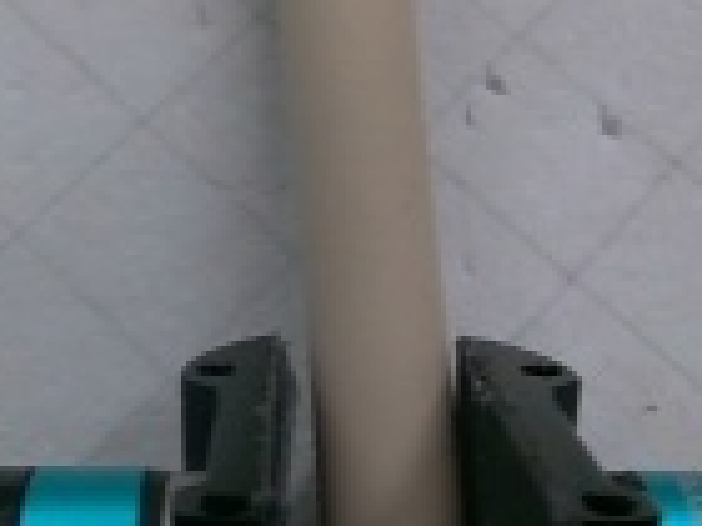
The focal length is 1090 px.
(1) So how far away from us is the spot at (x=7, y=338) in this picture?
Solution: 0.111 metres
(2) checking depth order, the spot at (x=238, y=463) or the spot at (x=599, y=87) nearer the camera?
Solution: the spot at (x=238, y=463)
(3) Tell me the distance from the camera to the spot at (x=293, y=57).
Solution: 0.117 metres
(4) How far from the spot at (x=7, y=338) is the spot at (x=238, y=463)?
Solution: 0.048 metres
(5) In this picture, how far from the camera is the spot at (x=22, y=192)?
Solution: 0.118 metres
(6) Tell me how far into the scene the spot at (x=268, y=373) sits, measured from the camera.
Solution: 0.087 metres
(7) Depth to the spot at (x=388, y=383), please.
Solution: 0.097 metres
